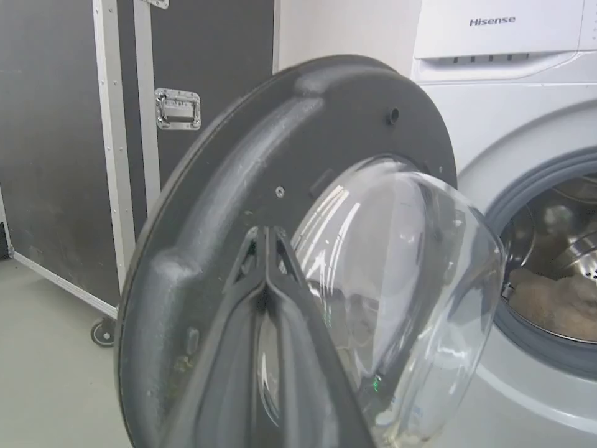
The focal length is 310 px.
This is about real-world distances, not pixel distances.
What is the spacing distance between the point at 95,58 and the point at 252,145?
687 millimetres

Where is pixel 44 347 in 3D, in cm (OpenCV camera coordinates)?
(-83.1, 40.7, 90.8)

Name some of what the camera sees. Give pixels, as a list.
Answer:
- glass bowl [397,298]

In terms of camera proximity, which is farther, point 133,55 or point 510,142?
point 133,55

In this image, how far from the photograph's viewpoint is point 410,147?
308mm

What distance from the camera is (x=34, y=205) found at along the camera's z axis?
936mm

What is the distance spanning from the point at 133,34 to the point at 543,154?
2.700ft

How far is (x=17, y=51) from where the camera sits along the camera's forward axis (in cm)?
79.1

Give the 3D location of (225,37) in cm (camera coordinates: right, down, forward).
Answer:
(-21.9, -55.8, 87.3)

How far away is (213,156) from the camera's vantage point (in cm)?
18.0

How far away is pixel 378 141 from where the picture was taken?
26.5 centimetres

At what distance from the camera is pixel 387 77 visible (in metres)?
0.257

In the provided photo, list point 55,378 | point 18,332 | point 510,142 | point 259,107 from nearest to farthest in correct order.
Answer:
1. point 259,107
2. point 510,142
3. point 55,378
4. point 18,332

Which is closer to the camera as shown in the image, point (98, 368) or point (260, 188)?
point (260, 188)

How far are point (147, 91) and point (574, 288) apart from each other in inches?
39.46

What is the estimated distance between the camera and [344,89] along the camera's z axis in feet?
0.738

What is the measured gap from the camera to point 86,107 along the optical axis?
2.213 ft

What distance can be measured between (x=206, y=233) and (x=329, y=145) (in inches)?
4.36
